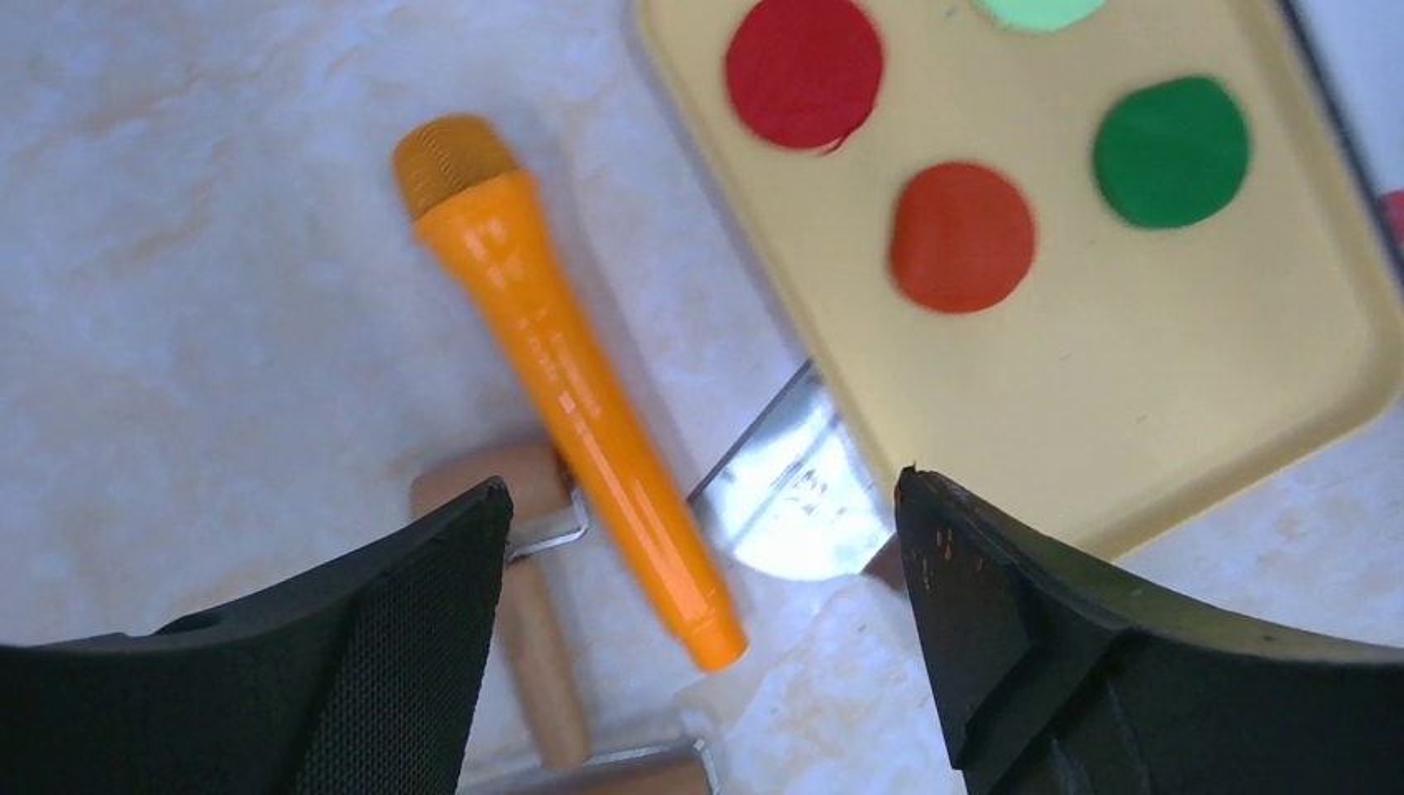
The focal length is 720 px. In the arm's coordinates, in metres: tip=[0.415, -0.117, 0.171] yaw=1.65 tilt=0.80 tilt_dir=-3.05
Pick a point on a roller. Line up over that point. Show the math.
Roller: at (528, 467)
Spot straight below the gripper: (716, 419)
Error right in the image ≈ -0.073 m
Error up in the image ≈ -0.016 m
Image right, in the arm's axes = (cos(yaw), sin(yaw)) = (cos(1.65), sin(1.65)) = (-0.079, 0.997)
Image up, in the arm's axes = (-sin(yaw), cos(yaw)) = (-0.997, -0.079)
Move = error right × image right + error up × image up = -0.073 × (-0.079, 0.997) + (-0.016) × (-0.997, -0.079) = (0.022, -0.072) m
New position = tip + move = (0.415, -0.117) + (0.022, -0.072) = (0.437, -0.189) m
Length of the move = √(0.022² + (-0.072)²) = 0.075 m
Lined up already (within 0.02 m)? 0.075 ≥ 0.02, so no
